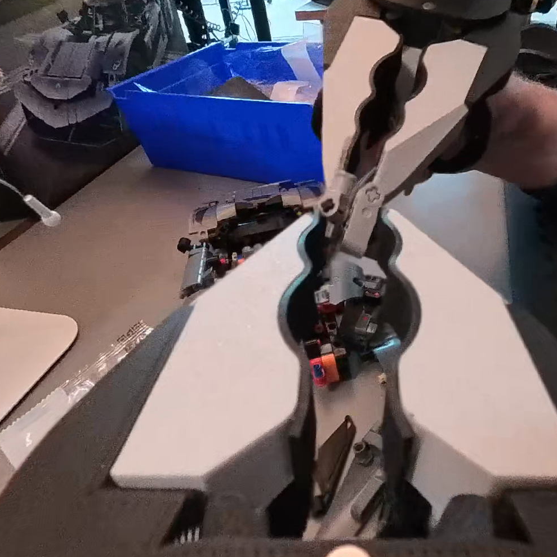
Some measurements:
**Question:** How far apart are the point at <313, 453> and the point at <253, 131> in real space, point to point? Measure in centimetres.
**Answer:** about 33.8cm

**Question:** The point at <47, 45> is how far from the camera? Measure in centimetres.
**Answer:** about 54.8cm

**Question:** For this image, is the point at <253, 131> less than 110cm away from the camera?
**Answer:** yes

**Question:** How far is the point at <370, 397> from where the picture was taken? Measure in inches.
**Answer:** about 11.2in

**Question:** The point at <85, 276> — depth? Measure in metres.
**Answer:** about 0.452m

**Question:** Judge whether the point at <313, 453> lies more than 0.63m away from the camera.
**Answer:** no

